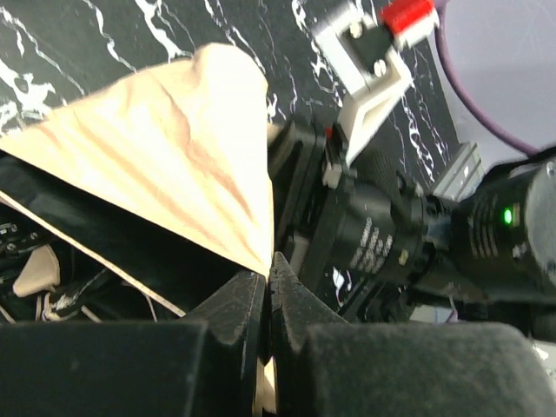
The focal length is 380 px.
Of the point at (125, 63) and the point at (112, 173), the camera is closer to the point at (112, 173).
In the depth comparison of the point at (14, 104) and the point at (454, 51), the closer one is the point at (14, 104).
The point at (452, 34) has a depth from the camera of 532 mm.
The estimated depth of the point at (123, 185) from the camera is 131 mm.
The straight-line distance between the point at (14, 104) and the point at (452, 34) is 546 mm.
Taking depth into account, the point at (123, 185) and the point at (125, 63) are 146 mm apart.
